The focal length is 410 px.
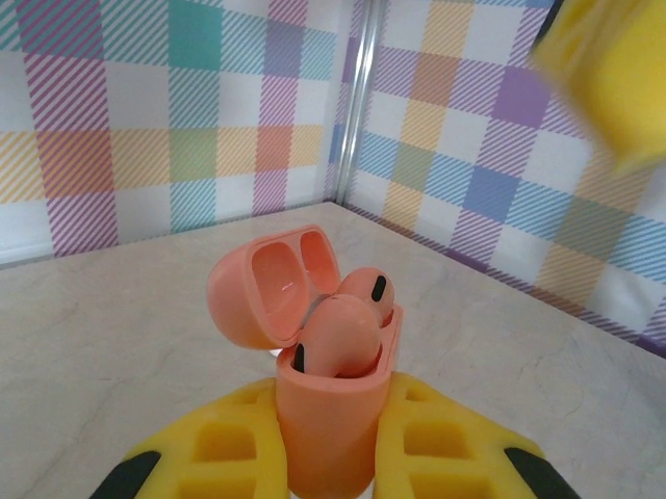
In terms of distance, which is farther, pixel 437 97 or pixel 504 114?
pixel 437 97

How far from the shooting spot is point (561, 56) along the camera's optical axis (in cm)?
7.1

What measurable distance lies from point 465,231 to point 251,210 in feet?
1.41

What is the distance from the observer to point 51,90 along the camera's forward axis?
19.42 inches

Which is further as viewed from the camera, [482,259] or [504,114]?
[482,259]

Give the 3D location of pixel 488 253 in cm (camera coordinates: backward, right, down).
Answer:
(-79.5, 31.5, 0.4)

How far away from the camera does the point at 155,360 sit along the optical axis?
0.41m

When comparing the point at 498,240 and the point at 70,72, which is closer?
the point at 70,72

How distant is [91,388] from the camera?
37.0 centimetres

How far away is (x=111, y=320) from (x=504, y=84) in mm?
713

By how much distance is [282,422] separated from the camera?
71 mm

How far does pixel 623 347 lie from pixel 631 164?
66.2 centimetres

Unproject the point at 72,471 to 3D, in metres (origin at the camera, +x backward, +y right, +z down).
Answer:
(-0.301, -0.190, 0.164)

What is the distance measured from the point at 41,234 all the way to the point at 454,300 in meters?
0.59

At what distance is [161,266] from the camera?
0.58m

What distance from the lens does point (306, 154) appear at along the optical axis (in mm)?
874

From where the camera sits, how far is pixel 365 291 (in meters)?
0.10

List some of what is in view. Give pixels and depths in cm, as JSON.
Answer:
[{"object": "salmon-pink charging case", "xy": [325, 417], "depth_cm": 6.6}]
